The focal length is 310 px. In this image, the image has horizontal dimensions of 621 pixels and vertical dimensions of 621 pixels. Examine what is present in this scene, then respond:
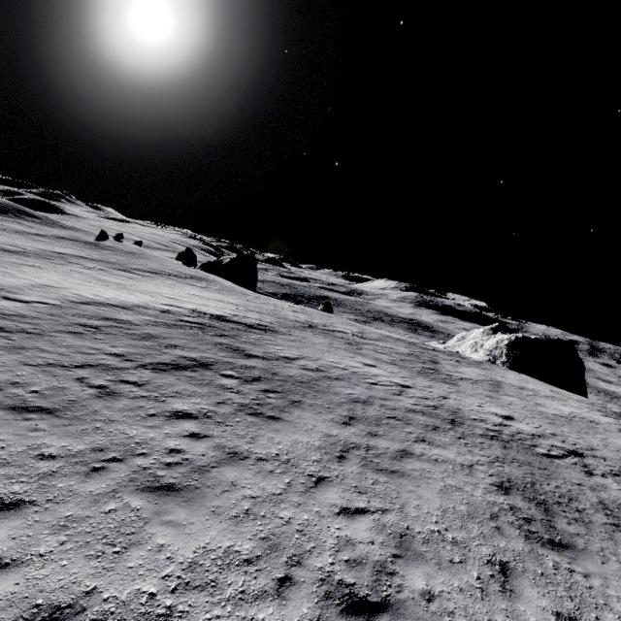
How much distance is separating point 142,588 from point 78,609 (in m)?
0.72

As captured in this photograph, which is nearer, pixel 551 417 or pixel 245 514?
pixel 245 514

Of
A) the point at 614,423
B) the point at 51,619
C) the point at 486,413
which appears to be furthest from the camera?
the point at 614,423

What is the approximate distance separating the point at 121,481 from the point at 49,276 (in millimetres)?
20338

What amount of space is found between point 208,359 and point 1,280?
12835mm

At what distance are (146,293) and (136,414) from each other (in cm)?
1715

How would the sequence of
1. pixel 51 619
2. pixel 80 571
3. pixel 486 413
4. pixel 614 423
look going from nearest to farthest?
pixel 51 619 < pixel 80 571 < pixel 486 413 < pixel 614 423

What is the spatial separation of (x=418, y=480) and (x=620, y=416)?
1038 inches

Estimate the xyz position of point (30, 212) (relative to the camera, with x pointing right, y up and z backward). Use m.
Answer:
(-47.64, 16.76, -52.84)

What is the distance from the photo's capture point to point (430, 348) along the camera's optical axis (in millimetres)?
32969

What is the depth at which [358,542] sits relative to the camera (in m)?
6.07

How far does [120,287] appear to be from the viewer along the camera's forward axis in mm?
22641

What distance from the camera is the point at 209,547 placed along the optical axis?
5.15m

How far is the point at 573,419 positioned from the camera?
19.8m

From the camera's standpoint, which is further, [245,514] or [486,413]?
[486,413]

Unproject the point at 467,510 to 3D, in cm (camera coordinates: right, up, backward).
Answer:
(403, -516, -799)

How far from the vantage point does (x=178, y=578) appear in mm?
4547

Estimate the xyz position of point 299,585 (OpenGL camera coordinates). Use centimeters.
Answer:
(-18, -436, -492)

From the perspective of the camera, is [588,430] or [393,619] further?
[588,430]

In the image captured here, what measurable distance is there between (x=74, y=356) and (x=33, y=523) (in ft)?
22.8

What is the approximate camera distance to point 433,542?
659 cm

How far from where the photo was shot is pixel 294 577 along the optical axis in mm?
5027

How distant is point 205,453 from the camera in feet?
24.4
